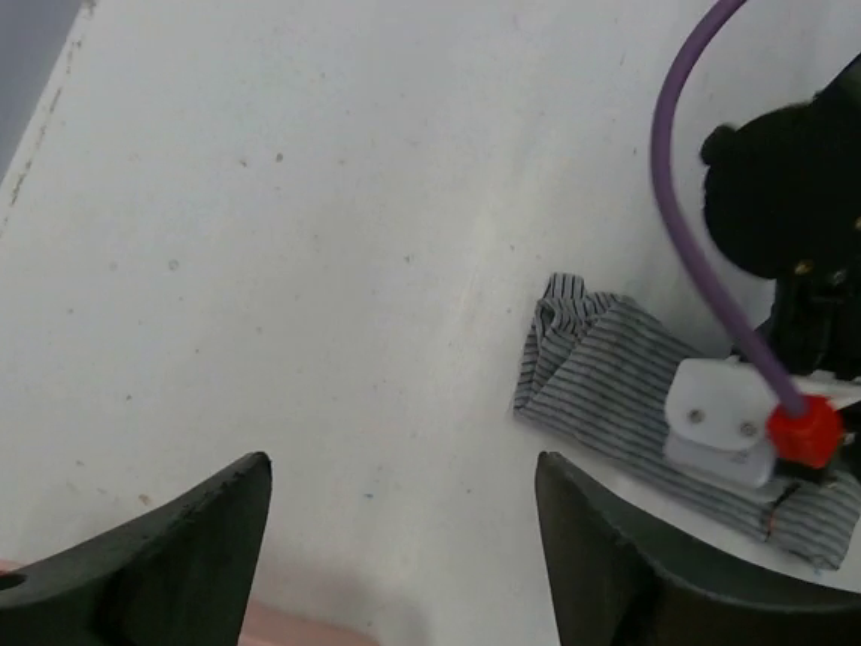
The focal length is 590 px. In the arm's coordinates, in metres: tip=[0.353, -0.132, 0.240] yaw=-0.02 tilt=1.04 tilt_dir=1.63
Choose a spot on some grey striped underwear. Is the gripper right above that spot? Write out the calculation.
Grey striped underwear: at (599, 360)
Spot straight below the gripper: (468, 475)
Offset right in the picture: about 0.085 m
Offset up in the picture: about 0.071 m
Picture right, in the arm's axes = (cos(yaw), sin(yaw)) = (cos(-0.02), sin(-0.02)) = (1.000, -0.020)
Picture up, in the arm's axes = (-sin(yaw), cos(yaw)) = (0.020, 1.000)
Move = offset right * picture right + offset up * picture up = 0.085 * (1.000, -0.020) + 0.071 * (0.020, 1.000) = (0.086, 0.069) m
New position = tip + move = (0.353, -0.132) + (0.086, 0.069) = (0.439, -0.063) m
Distance to move = sqrt(0.086^2 + 0.069^2) = 0.110 m
Lined up (within 0.02 m)? 0.110 >= 0.02, so no
